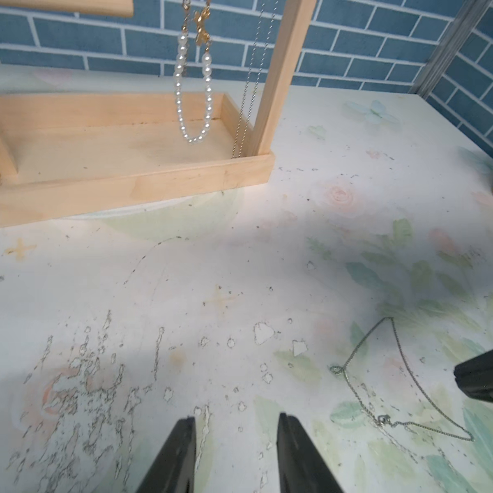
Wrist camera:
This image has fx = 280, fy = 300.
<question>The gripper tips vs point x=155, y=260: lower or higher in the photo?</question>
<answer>lower</answer>
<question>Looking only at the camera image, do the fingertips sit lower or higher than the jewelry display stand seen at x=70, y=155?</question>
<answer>lower</answer>
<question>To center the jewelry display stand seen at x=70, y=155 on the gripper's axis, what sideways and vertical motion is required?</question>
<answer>left 7.4 inches, up 2.0 inches</answer>
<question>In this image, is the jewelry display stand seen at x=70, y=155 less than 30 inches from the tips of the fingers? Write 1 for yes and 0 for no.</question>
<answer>1</answer>
